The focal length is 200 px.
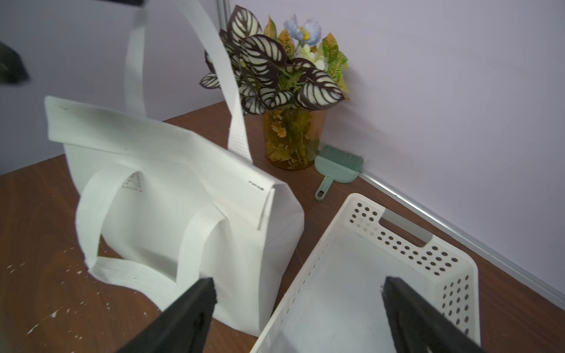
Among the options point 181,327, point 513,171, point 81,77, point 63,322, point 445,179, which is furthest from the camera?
point 81,77

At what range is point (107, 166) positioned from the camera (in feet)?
0.62

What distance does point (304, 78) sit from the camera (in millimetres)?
304

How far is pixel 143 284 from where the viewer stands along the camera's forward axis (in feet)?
0.66

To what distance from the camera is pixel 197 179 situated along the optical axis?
0.565ft

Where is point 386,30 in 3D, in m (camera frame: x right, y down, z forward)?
(0.176, -0.257, 0.368)

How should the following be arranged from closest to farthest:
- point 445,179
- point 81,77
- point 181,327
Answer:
point 181,327 → point 445,179 → point 81,77

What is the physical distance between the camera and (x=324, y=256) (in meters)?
0.37

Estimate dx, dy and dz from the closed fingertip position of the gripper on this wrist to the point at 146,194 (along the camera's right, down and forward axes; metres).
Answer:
(-0.148, -0.035, 0.106)

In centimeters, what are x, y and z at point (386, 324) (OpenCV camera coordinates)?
(14.7, 21.0, 30.5)

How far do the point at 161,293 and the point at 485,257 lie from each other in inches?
22.39

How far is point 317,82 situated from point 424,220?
0.38m

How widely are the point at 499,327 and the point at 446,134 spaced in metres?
0.31

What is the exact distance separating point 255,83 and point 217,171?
0.701 ft

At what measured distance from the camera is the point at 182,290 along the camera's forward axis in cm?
18.1

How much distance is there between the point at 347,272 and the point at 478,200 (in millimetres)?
294

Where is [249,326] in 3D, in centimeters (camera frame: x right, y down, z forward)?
(-5.1, 16.5, 23.6)

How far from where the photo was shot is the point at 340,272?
1.165 feet

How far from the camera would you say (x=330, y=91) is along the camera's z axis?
294 mm

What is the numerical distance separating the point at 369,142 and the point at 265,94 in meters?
0.30

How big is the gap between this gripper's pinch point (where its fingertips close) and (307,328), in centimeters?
25.7

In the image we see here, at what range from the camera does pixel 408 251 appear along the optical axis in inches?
13.65

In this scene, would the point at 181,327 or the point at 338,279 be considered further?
the point at 338,279

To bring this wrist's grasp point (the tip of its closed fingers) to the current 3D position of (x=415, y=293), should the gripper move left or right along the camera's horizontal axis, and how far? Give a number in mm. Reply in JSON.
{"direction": "right", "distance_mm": 50}

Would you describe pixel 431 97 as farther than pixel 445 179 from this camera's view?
No

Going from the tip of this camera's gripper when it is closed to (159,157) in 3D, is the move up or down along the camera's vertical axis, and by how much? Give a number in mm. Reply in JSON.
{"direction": "up", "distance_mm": 68}

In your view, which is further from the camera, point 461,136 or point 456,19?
point 461,136
